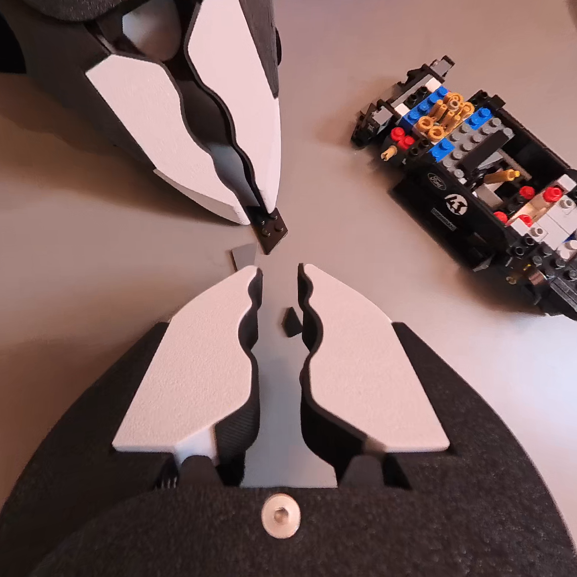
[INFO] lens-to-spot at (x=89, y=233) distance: 18 centimetres
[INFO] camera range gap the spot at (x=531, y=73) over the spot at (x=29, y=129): 3 centimetres
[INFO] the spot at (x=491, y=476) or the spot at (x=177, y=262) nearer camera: the spot at (x=491, y=476)
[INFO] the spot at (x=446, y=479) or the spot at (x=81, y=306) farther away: the spot at (x=81, y=306)
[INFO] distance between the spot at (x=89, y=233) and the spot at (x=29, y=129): 8 centimetres
